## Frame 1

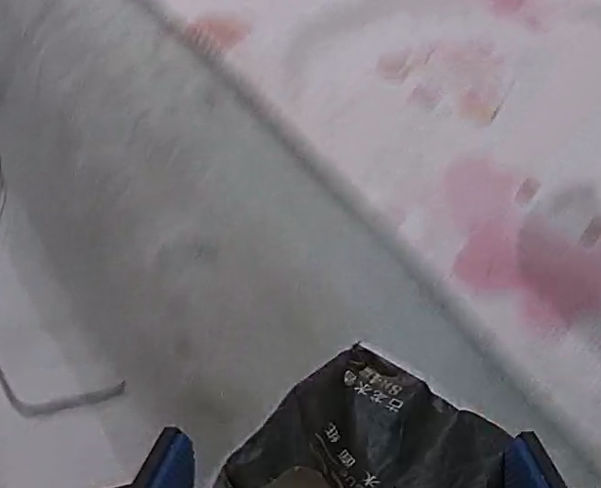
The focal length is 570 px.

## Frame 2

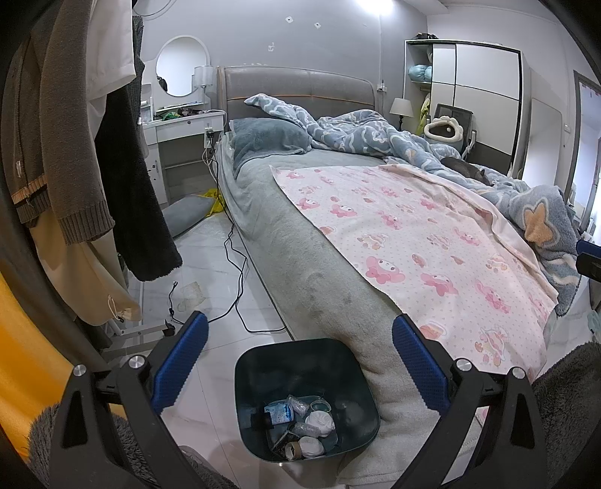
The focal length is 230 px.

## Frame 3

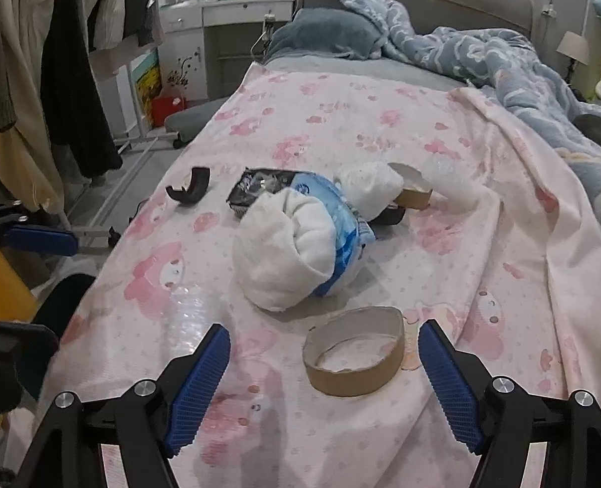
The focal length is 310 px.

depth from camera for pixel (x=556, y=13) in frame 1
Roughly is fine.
25 cm
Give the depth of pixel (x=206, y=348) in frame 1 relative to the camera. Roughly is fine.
22 cm
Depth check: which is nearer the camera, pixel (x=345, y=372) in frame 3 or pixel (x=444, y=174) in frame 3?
Pixel (x=345, y=372) in frame 3
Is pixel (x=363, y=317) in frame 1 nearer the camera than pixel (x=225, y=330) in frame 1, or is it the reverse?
Pixel (x=363, y=317) in frame 1
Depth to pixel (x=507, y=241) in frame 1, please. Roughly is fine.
15 cm
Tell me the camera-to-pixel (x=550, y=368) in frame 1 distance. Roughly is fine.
13 cm
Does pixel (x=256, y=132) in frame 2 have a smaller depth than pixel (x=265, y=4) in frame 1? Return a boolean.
False
